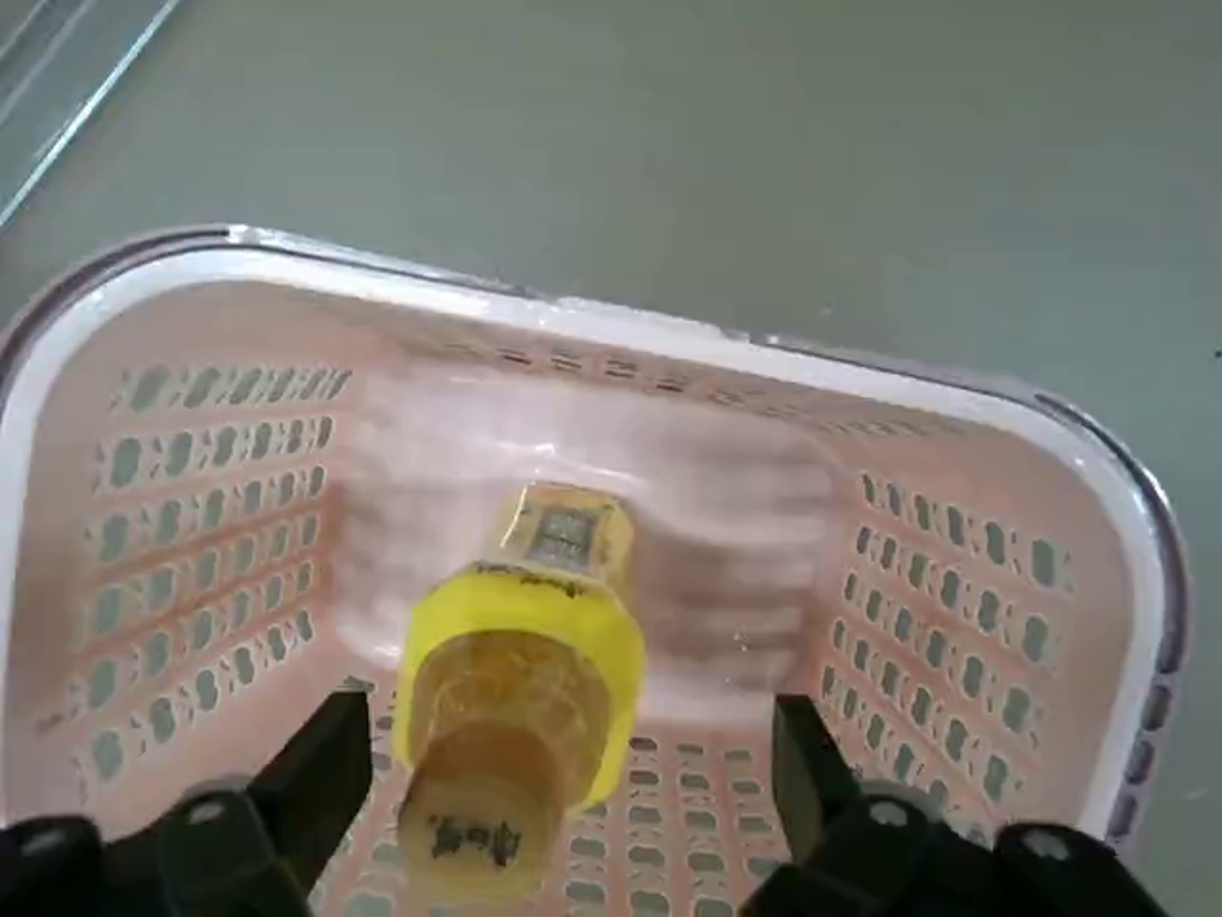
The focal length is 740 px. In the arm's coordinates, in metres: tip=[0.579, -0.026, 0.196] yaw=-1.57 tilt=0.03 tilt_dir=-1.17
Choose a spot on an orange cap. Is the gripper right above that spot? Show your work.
Orange cap: pixel (501, 736)
Spot straight below the gripper: (575, 701)
Offset right in the picture ≈ -0.013 m
Offset up in the picture ≈ 0.000 m
Picture right, in the arm's axes = (cos(yaw), sin(yaw)) = (cos(-1.57), sin(-1.57)) = (0.001, -1.000)
Picture up, in the arm's axes = (-sin(yaw), cos(yaw)) = (1.000, 0.001)
Move = offset right × picture right + offset up × picture up = -0.013 × (0.001, -1.000) + 0.000 × (1.000, 0.001) = (0.000, 0.013) m
New position = tip + move = (0.579, -0.026) + (0.000, 0.013) = (0.579, -0.013) m
Distance to move = √(0.000² + 0.013²) = 0.013 m
Lined up (within 0.02 m)? 0.013 < 0.02, so yes
